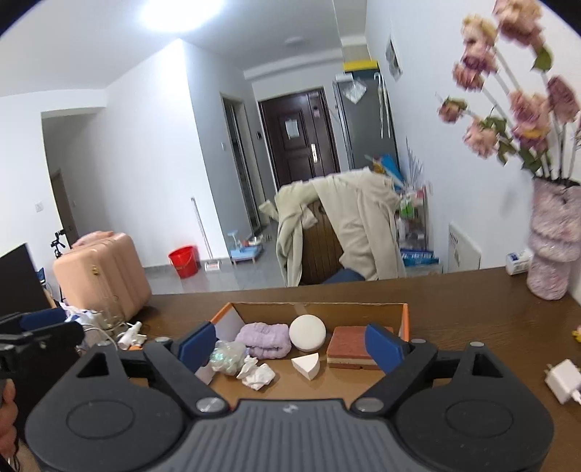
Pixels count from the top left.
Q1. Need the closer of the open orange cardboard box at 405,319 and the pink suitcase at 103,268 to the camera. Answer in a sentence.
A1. In the depth comparison of the open orange cardboard box at 405,319 and the pink suitcase at 103,268, the closer one is the open orange cardboard box.

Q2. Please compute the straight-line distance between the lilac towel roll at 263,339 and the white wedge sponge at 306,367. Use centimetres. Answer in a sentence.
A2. The actual distance between the lilac towel roll at 263,339 and the white wedge sponge at 306,367 is close to 9.5 centimetres.

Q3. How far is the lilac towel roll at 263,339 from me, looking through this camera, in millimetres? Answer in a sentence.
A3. Looking through the camera, the lilac towel roll at 263,339 is about 441 millimetres away.

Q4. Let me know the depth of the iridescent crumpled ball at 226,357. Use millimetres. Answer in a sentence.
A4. From the lens, the iridescent crumpled ball at 226,357 is about 391 millimetres away.

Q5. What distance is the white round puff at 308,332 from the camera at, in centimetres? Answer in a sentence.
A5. The z-distance from the camera to the white round puff at 308,332 is 42.2 centimetres.

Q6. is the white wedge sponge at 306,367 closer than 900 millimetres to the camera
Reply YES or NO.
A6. YES

